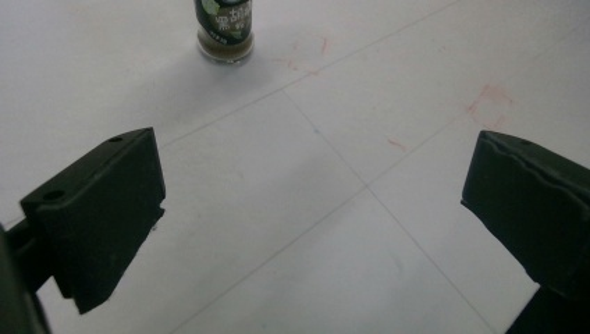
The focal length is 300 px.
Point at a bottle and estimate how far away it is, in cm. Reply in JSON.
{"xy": [224, 32], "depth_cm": 19.8}
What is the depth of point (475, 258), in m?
0.18
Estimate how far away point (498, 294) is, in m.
0.17
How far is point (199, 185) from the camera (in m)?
0.18
